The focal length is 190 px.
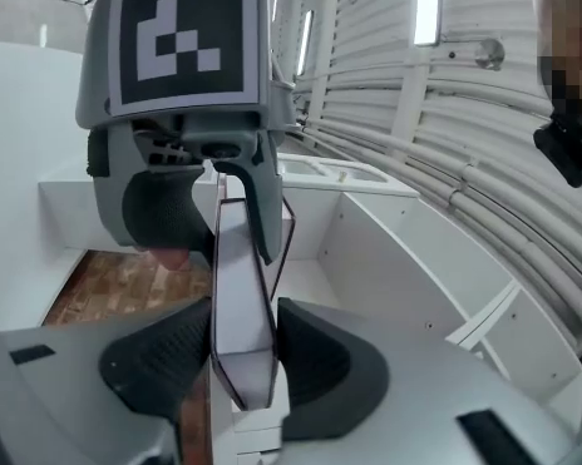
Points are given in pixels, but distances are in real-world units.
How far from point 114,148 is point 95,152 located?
1.2cm

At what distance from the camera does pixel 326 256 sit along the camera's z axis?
0.57 metres

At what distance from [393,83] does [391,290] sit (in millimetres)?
2238

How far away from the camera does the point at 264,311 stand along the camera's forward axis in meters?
0.08

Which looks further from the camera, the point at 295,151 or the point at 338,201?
the point at 295,151

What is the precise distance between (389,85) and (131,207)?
2509 millimetres

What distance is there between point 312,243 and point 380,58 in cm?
246.3

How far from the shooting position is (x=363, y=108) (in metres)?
2.08

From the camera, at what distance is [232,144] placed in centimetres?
8.6

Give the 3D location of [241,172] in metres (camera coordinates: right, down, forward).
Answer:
(-0.036, -0.045, 0.134)

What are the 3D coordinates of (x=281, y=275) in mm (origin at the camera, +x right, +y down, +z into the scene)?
(-25, 120, 535)

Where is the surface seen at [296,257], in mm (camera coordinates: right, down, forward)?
(18, 77, 589)

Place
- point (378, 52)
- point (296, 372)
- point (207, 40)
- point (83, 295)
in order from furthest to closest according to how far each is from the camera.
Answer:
point (378, 52)
point (83, 295)
point (296, 372)
point (207, 40)

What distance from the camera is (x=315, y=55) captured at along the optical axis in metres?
2.72

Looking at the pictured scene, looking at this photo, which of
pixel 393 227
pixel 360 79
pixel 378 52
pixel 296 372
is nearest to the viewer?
pixel 296 372

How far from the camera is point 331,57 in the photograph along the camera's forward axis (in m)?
2.44

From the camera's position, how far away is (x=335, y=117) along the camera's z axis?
2.63 m

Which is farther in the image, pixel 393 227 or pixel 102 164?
pixel 393 227

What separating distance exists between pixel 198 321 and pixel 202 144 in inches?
3.20

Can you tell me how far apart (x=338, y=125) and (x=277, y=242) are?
2234 mm

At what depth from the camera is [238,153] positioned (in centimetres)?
9.0

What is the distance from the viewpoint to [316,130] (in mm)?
2428

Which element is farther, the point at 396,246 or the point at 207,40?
the point at 396,246
